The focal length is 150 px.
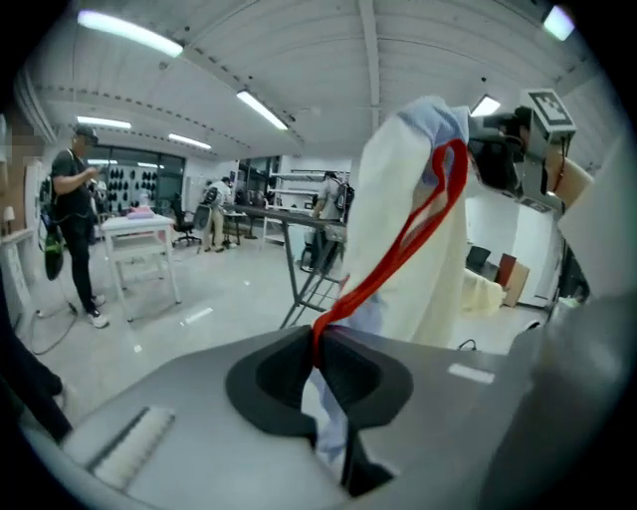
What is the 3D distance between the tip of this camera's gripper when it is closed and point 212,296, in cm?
177.7

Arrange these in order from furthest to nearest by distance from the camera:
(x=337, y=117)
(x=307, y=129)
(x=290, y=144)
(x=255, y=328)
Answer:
1. (x=290, y=144)
2. (x=307, y=129)
3. (x=337, y=117)
4. (x=255, y=328)

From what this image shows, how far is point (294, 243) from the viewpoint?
8.421ft

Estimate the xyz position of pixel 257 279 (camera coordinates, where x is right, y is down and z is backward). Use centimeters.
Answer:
(-76.7, 39.1, -197.9)

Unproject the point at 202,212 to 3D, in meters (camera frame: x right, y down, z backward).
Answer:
(-2.072, -0.723, -2.404)

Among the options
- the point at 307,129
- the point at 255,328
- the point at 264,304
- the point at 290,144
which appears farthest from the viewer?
the point at 290,144

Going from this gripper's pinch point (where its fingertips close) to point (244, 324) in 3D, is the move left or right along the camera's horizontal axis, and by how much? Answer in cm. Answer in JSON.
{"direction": "left", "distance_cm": 60.4}

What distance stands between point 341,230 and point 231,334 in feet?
3.854

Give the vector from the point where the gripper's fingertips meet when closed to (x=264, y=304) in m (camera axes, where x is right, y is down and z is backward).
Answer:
(-0.521, 0.509, -1.382)

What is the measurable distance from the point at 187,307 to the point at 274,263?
162.0 centimetres

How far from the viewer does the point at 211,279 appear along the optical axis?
1.743 meters

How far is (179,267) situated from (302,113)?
3452mm

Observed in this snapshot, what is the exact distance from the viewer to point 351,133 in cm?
280.7

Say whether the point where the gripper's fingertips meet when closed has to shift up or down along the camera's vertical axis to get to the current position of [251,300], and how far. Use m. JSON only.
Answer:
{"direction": "down", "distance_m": 0.483}

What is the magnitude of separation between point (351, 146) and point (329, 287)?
3415 mm

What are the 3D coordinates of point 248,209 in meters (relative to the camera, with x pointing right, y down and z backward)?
(-0.291, -0.187, -0.634)

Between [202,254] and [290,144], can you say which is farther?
[290,144]

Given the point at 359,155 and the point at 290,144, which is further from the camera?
the point at 290,144

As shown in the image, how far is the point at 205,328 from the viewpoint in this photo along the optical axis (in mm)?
1007

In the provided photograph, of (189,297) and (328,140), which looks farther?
(328,140)

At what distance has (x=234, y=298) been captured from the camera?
1483 mm

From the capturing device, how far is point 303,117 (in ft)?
7.896

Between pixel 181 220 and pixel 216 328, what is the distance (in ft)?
9.539

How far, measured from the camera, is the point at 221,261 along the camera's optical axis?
7.708ft

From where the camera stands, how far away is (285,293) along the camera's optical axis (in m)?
1.756

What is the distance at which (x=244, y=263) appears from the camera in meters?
2.434

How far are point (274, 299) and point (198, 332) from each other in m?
0.823
